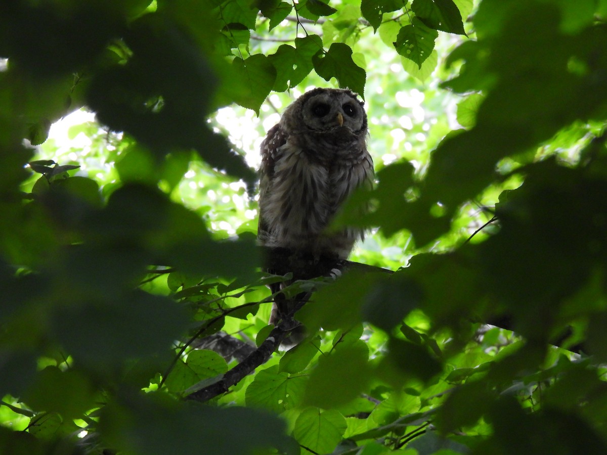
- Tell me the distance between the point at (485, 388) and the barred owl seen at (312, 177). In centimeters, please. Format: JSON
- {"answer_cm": 78.1}
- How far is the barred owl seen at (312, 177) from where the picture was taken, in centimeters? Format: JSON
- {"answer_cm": 138.4}
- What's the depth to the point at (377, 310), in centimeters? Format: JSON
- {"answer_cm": 62.0}
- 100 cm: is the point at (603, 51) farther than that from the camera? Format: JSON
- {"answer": false}
